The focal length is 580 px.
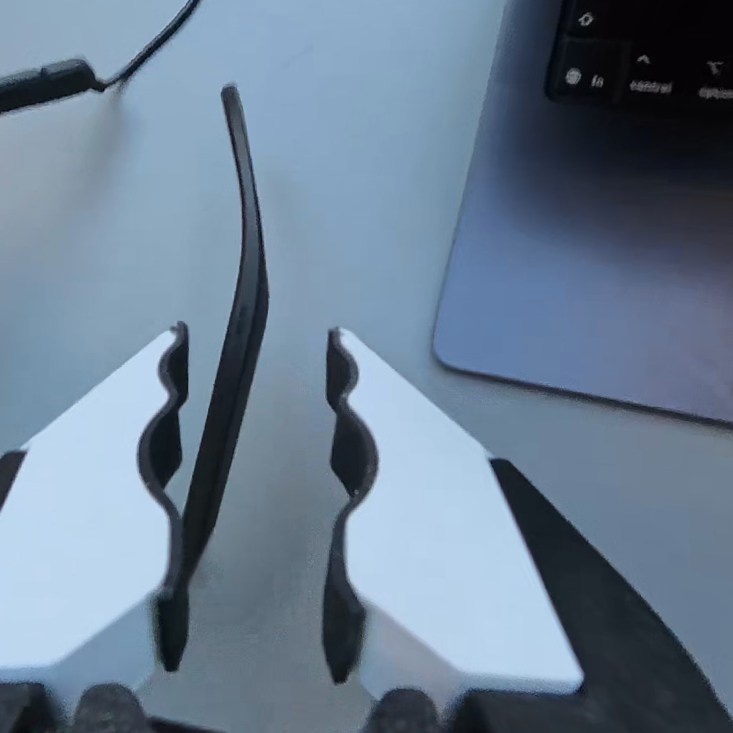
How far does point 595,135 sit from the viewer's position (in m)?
0.207

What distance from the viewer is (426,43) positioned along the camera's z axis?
22.2cm

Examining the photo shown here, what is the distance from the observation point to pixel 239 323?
6.48 inches

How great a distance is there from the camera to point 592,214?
0.676 feet

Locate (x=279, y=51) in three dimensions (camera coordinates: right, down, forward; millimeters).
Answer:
(-36, -119, 224)

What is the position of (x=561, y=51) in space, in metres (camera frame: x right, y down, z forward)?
(0.060, -0.102, 0.208)

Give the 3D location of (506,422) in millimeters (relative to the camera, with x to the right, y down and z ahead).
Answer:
(45, 20, 213)

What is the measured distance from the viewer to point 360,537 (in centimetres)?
7.9

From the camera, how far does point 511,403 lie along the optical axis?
0.213 m

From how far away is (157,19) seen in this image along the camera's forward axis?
226 mm

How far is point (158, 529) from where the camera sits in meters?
0.075

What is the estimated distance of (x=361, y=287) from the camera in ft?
0.711
